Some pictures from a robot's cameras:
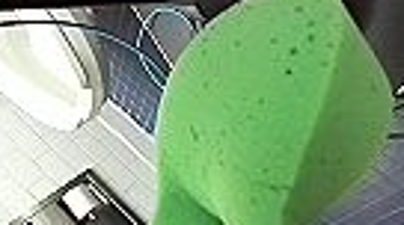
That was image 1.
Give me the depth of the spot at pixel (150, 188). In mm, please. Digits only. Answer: 1039
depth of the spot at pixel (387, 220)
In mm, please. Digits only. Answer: 736
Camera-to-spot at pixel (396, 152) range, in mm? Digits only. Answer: 641
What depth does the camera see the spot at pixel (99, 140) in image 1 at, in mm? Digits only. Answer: 1097
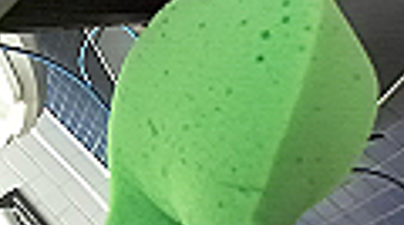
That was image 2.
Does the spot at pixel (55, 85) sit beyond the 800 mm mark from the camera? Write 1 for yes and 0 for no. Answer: 1
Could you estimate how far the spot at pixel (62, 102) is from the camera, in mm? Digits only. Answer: 1061
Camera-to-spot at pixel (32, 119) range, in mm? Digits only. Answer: 597
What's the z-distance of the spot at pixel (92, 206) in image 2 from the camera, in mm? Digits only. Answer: 1012
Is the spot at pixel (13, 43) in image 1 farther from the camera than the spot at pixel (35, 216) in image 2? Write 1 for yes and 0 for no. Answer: 0
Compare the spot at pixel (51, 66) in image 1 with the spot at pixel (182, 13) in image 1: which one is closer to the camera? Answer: spot at pixel (182, 13) in image 1
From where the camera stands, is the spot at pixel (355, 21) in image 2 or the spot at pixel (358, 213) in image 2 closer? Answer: spot at pixel (355, 21) in image 2
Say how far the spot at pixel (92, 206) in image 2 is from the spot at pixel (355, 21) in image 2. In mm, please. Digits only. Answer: 970
